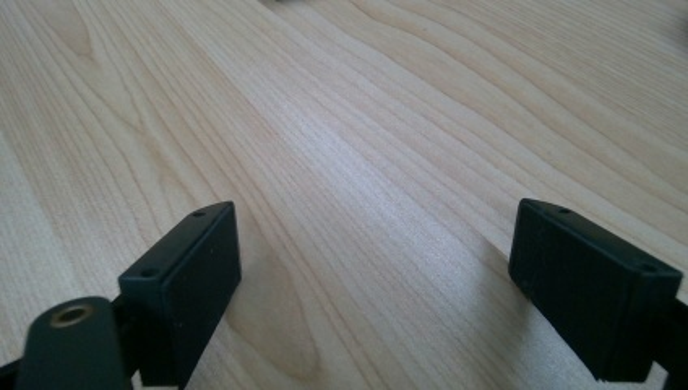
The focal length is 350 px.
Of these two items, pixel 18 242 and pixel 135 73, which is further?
pixel 135 73

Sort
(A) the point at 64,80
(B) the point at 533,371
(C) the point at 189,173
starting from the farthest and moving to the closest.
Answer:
(A) the point at 64,80
(C) the point at 189,173
(B) the point at 533,371

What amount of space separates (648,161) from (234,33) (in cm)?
16.7

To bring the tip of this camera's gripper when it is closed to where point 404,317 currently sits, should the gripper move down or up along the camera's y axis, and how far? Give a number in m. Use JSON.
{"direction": "down", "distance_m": 0.027}

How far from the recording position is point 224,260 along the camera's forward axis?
0.08 metres

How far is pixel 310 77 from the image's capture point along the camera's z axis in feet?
0.46

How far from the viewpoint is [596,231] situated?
7.0 cm

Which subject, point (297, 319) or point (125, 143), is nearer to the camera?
point (297, 319)

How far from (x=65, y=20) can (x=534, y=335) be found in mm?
221

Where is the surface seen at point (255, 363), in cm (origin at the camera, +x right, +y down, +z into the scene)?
(-2.3, 4.4, 9.1)

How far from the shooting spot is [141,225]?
0.11m

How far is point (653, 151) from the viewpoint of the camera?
0.12m

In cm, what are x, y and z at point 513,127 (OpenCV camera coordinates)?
(6.2, -2.4, 12.8)

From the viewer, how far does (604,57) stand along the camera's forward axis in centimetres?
14.6

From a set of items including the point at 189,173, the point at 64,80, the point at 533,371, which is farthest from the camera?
the point at 64,80

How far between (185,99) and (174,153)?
0.082 ft

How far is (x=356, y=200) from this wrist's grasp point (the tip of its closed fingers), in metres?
0.007

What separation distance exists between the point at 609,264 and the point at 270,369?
3.10 inches

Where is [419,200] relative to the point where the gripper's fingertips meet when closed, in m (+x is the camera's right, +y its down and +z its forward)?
(0.016, -0.005, 0.002)

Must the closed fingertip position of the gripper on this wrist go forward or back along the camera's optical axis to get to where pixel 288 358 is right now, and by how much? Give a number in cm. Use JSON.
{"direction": "back", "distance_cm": 2.1}

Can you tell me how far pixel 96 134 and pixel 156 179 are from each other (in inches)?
1.29

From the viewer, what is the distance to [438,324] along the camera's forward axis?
96mm

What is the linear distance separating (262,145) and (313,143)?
0.060 feet

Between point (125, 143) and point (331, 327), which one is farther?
point (125, 143)

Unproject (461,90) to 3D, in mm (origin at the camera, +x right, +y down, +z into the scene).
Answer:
(46, -41, 137)

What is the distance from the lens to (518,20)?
158 millimetres

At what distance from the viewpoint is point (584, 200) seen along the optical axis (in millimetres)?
114
